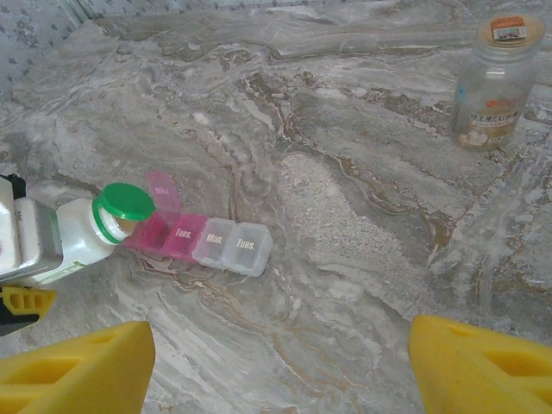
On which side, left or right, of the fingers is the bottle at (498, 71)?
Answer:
Right.
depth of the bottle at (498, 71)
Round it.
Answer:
~23 cm.
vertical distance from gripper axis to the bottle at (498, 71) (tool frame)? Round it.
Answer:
6 cm up.
